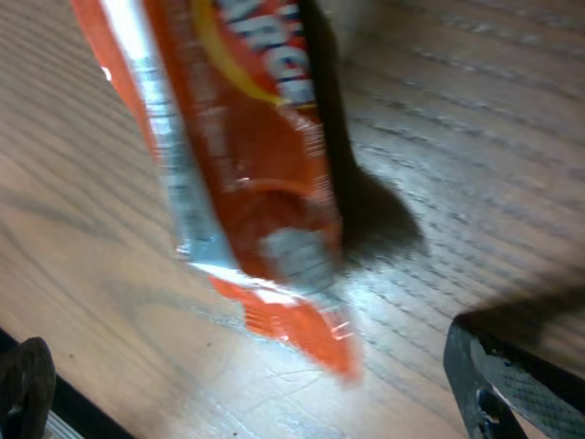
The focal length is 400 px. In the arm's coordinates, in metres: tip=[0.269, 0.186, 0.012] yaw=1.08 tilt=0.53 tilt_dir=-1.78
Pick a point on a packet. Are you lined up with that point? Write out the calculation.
Packet: at (204, 59)
Spot straight below the gripper: (291, 290)
Error right in the image ≈ -0.013 m
Error up in the image ≈ 0.066 m
Image right, in the arm's axes = (cos(yaw), sin(yaw)) = (cos(1.08), sin(1.08)) = (0.471, 0.882)
Image up, in the arm's axes = (-sin(yaw), cos(yaw)) = (-0.882, 0.471)
Move = error right · image right + error up · image up = -0.013 · (0.471, 0.882) + 0.066 · (-0.882, 0.471) = (-0.064, 0.020) m
Goal = tip + move = (0.269, 0.186) + (-0.064, 0.020) = (0.205, 0.206) m
Length of the move = √((-0.064)² + 0.020²) = 0.067 m
Lined up (within 0.02 m)? 0.067 ≥ 0.02, so no
